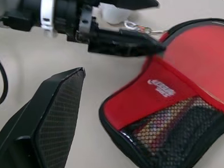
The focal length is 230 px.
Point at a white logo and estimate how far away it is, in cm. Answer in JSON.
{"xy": [163, 87], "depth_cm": 28.9}
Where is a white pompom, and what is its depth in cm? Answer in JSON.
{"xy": [114, 13], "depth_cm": 38.3}
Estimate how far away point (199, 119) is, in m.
0.271
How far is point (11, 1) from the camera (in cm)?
22.0
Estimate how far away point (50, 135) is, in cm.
6.7
